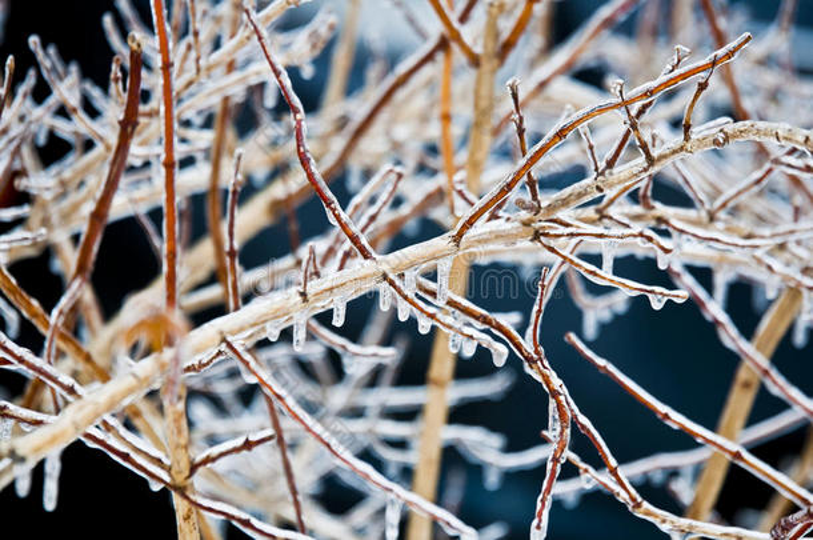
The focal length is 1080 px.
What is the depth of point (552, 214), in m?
0.36
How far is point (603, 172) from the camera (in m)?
0.36
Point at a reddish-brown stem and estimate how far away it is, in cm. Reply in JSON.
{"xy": [101, 203], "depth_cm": 42.9}
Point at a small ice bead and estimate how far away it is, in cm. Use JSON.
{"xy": [51, 480], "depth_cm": 37.4}
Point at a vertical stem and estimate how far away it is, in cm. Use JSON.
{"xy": [743, 400], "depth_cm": 50.6}
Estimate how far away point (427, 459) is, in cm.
50.9
